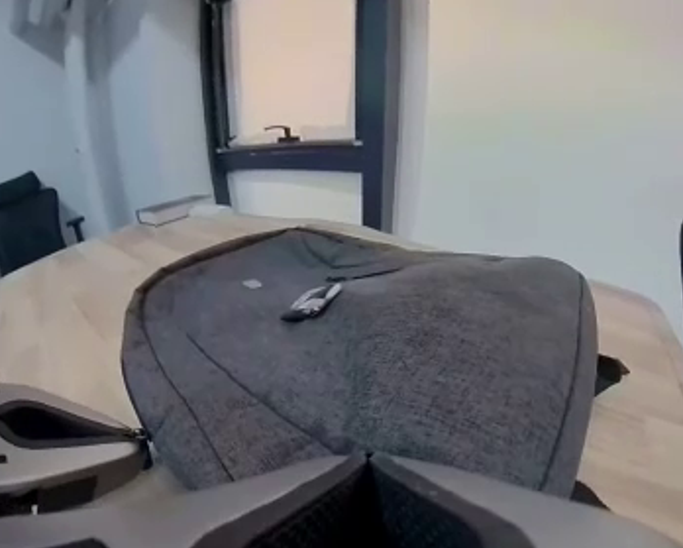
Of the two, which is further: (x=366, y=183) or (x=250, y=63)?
(x=250, y=63)

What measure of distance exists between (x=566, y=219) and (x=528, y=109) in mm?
296

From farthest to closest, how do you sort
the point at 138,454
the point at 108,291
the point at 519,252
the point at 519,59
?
1. the point at 519,252
2. the point at 519,59
3. the point at 108,291
4. the point at 138,454

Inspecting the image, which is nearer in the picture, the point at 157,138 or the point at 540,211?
the point at 540,211

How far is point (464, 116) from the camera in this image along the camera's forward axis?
72.8 centimetres

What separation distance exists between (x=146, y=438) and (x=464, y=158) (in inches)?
34.62

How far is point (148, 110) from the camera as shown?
1116 millimetres

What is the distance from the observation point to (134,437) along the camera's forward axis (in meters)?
0.153

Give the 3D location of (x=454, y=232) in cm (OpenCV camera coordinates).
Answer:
(34.0, -13.0, 86.3)

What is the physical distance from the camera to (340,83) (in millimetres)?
916

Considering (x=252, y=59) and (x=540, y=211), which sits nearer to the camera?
(x=540, y=211)

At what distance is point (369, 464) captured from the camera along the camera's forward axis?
0.092m

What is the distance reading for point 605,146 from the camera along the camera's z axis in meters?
0.525

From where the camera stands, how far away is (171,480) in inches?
6.02

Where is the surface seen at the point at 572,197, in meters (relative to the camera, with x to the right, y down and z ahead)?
(0.571, -0.209, 0.616)

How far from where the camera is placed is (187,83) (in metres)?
1.146

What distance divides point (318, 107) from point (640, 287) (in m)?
1.145

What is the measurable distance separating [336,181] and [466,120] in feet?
1.539

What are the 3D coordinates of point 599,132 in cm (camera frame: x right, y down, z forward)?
(59.2, -35.5, 52.5)

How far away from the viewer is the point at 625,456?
0.133 meters

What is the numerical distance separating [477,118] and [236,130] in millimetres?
1052

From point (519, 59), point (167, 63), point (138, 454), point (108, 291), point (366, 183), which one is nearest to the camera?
point (138, 454)

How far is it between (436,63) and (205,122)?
103.3cm
